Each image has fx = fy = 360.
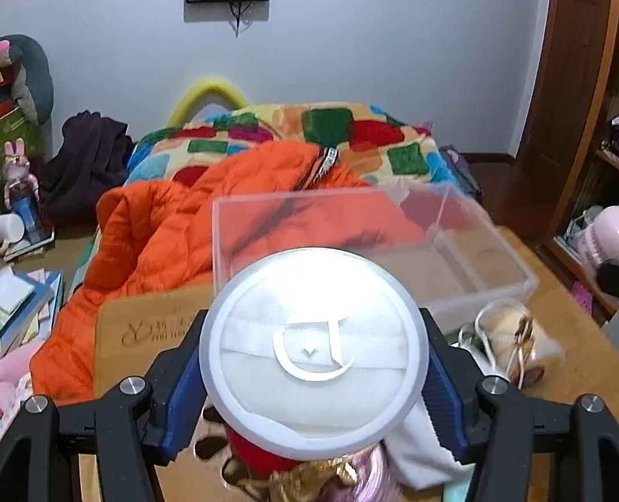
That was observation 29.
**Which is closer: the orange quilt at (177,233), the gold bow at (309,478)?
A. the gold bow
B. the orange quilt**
A. the gold bow

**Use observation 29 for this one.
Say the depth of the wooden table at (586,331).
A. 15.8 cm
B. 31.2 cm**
B. 31.2 cm

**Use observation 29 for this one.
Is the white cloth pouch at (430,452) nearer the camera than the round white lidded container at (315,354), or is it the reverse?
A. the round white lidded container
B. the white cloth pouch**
A. the round white lidded container

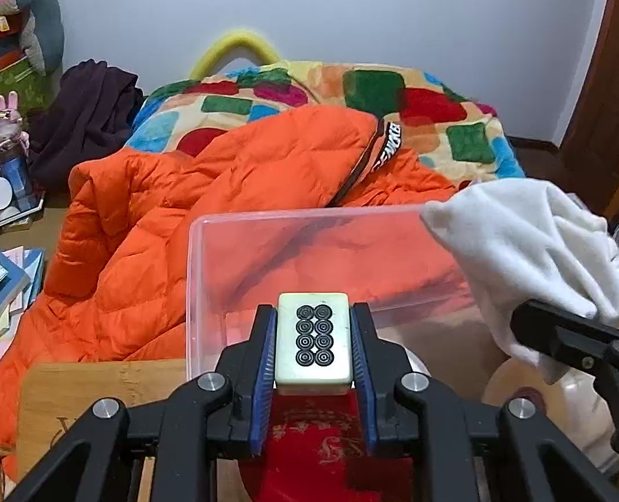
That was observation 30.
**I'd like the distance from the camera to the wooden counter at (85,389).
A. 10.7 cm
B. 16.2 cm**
B. 16.2 cm

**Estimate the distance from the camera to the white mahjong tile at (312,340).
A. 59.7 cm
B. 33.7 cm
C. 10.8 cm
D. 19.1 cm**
C. 10.8 cm

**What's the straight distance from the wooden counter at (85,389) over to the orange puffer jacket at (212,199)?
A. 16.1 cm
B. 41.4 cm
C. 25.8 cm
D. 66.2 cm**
A. 16.1 cm

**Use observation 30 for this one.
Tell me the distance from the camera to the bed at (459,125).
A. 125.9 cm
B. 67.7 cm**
B. 67.7 cm

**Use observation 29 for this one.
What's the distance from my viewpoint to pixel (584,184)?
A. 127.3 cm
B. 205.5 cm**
A. 127.3 cm

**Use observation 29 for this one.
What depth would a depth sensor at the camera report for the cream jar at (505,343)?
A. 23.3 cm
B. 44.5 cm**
A. 23.3 cm

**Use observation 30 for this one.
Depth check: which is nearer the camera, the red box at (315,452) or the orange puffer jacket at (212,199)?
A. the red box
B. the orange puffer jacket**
A. the red box

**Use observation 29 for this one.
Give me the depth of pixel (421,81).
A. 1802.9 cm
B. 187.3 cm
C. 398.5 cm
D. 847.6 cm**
B. 187.3 cm

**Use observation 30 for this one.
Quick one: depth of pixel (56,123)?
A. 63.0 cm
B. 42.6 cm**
A. 63.0 cm

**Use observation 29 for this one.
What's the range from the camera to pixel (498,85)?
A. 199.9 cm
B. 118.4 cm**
A. 199.9 cm

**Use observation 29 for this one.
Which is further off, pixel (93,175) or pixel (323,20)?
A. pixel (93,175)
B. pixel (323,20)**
B. pixel (323,20)

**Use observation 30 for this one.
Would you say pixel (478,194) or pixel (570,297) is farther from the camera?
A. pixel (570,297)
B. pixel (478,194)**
B. pixel (478,194)

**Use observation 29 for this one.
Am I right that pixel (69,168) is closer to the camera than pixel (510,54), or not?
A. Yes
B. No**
A. Yes

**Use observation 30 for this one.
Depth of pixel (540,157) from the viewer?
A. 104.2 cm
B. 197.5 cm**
B. 197.5 cm

